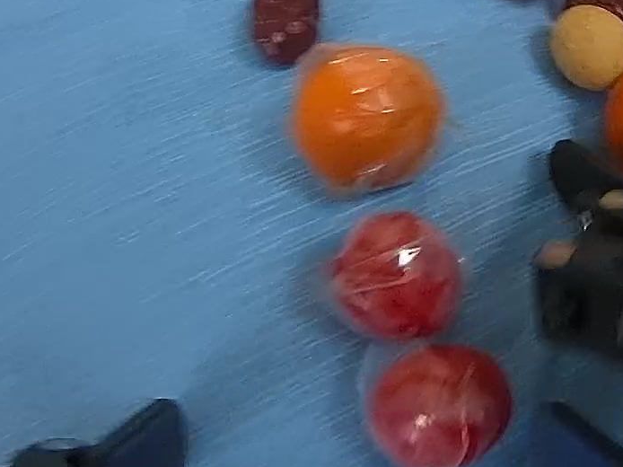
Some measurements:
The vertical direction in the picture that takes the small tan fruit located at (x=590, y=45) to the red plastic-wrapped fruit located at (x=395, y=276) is down.
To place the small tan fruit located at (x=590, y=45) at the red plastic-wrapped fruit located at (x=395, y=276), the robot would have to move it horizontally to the left in the image.
